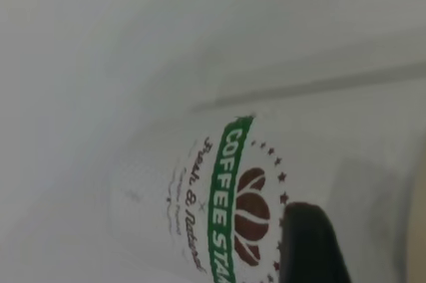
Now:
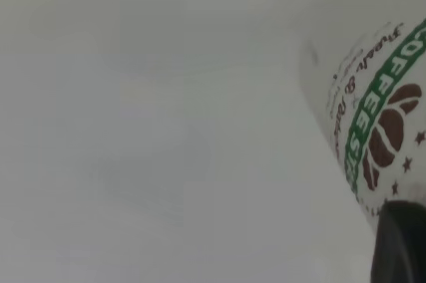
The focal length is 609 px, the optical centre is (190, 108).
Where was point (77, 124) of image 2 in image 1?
out of view
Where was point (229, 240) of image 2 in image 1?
out of view
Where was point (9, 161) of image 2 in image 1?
out of view
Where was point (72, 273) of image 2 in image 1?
out of view
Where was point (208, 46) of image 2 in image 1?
[88, 233]
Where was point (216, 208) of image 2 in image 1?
out of view
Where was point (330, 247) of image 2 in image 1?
out of view
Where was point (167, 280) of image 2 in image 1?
out of view
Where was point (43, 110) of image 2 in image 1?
out of view
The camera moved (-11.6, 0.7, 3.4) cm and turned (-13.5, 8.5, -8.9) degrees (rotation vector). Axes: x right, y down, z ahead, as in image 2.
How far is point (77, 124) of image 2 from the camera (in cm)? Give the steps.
Match in image 1: out of view, so can't triangulate
Depth ≈ 34.2 cm
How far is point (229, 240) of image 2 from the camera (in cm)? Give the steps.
Match in image 1: out of view, so can't triangulate
Depth ≈ 31.0 cm
